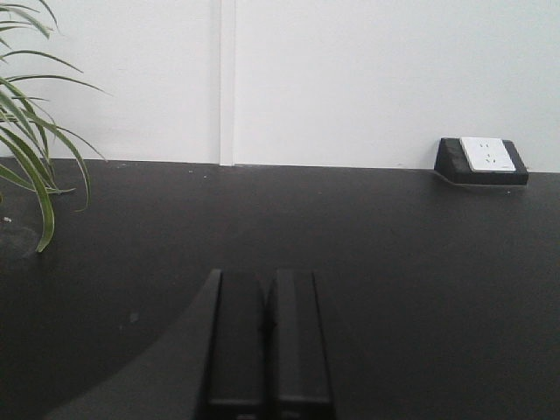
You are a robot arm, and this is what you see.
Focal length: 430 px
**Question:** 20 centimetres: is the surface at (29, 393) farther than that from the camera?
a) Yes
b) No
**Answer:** a

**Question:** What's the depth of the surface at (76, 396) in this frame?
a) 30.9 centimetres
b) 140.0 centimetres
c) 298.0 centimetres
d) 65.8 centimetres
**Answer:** a

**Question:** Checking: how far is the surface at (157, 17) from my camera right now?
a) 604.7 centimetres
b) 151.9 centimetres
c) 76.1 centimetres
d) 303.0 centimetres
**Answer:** c

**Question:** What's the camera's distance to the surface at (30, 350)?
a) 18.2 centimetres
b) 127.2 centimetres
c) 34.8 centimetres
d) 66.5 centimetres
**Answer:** c

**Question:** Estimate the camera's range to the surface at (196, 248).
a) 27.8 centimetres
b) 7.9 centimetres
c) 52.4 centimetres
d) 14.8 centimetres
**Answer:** c

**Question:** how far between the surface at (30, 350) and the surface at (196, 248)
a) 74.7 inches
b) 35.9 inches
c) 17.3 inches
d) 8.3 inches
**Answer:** d

